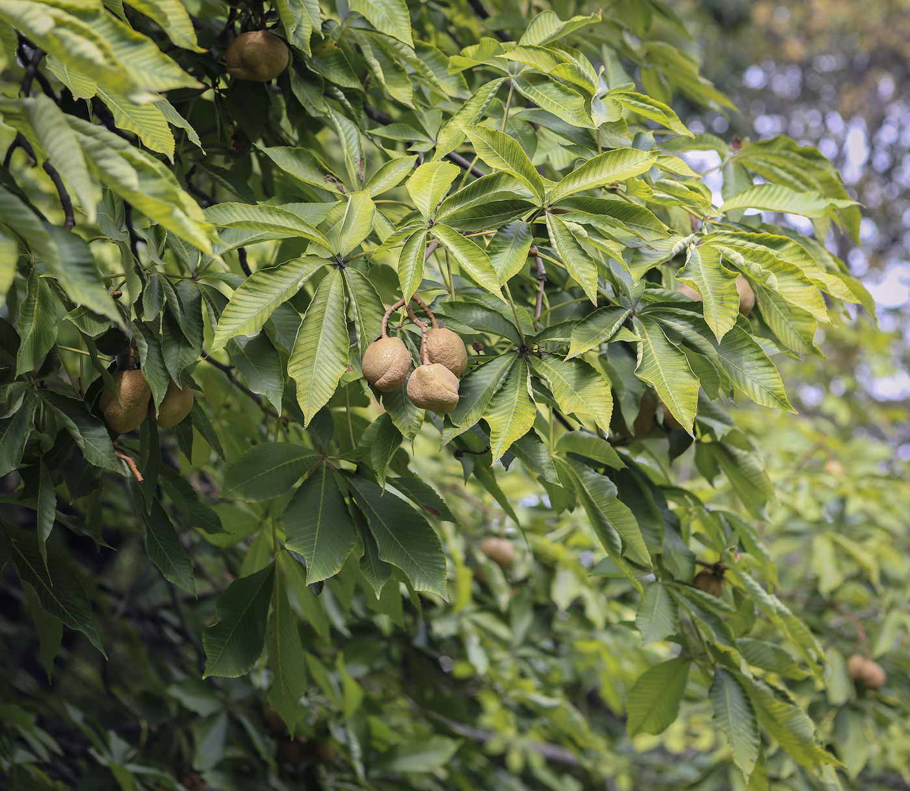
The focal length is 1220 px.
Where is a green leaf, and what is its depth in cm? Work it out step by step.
Pixel: (286, 658)
Opposite edges: (279, 574), (291, 733)
Size in the image = √((291 - 279)² + (733 - 574)²) = 159 px
Physical size ≈ 15.4 cm
Distance = focal length · physical size / size in the image = 1220 · 15.4 / 159 = 118.2 cm
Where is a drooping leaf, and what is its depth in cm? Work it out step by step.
Pixel: (320, 348)
Opposite edges: (306, 424), (335, 270)
Size in the image = √((335 - 306)² + (424 - 270)²) = 157 px
Physical size ≈ 12.9 cm
Distance = focal length · physical size / size in the image = 1220 · 12.9 / 157 = 100.2 cm
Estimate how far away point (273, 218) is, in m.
1.013
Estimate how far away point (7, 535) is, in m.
1.093
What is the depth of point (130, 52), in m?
0.868
